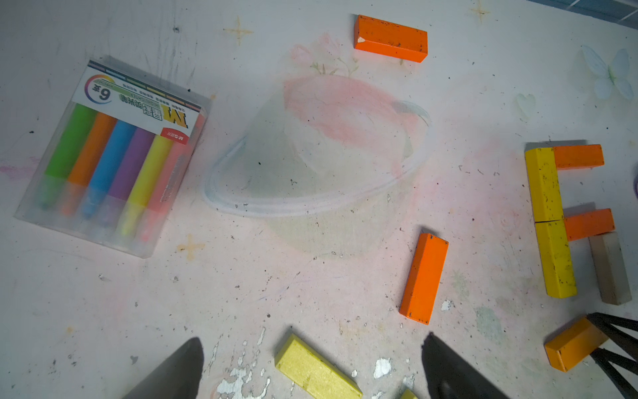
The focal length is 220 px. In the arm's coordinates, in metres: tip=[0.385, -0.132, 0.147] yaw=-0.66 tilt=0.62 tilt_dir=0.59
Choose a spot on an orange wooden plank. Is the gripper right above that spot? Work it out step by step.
Orange wooden plank: pixel (575, 157)
Spot straight below the gripper: (282, 280)
Error right in the image: about 0.383 m
Error up in the image: about 0.141 m
Image right, in the arm's axes = (cos(yaw), sin(yaw)) = (cos(-0.66), sin(-0.66)) = (0.790, -0.613)
Image up, in the arm's axes = (-sin(yaw), cos(yaw)) = (0.613, 0.790)
Move = error right * image right + error up * image up = 0.383 * (0.790, -0.613) + 0.141 * (0.613, 0.790) = (0.389, -0.123) m
Goal = tip + move = (0.385, -0.132) + (0.389, -0.123) = (0.774, -0.255) m
Length of the move = sqrt(0.389^2 + (-0.123)^2) = 0.408 m
Lined up (within 0.02 m)? 0.408 >= 0.02, so no
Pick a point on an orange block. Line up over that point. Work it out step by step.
Orange block: pixel (384, 38)
Spot straight below the gripper: (282, 280)
Error right in the image: about 0.111 m
Error up in the image: about 0.255 m
Image right, in the arm's axes = (cos(yaw), sin(yaw)) = (cos(-0.66), sin(-0.66)) = (0.790, -0.613)
Image up, in the arm's axes = (-sin(yaw), cos(yaw)) = (0.613, 0.790)
Move = error right * image right + error up * image up = 0.111 * (0.790, -0.613) + 0.255 * (0.613, 0.790) = (0.244, 0.133) m
Goal = tip + move = (0.385, -0.132) + (0.244, 0.133) = (0.629, 0.001) m
Length of the move = sqrt(0.244^2 + 0.133^2) = 0.278 m
Lined up before moving (within 0.02 m)? 0.278 >= 0.02, so no
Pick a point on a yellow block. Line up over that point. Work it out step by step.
Yellow block: pixel (539, 157)
Spot straight below the gripper: (282, 280)
Error right in the image: about 0.323 m
Error up in the image: about 0.137 m
Image right, in the arm's axes = (cos(yaw), sin(yaw)) = (cos(-0.66), sin(-0.66)) = (0.790, -0.613)
Image up, in the arm's axes = (-sin(yaw), cos(yaw)) = (0.613, 0.790)
Move = error right * image right + error up * image up = 0.323 * (0.790, -0.613) + 0.137 * (0.613, 0.790) = (0.339, -0.090) m
Goal = tip + move = (0.385, -0.132) + (0.339, -0.090) = (0.724, -0.222) m
Length of the move = sqrt(0.339^2 + (-0.090)^2) = 0.351 m
Lined up before moving (within 0.02 m)? 0.351 >= 0.02, so no
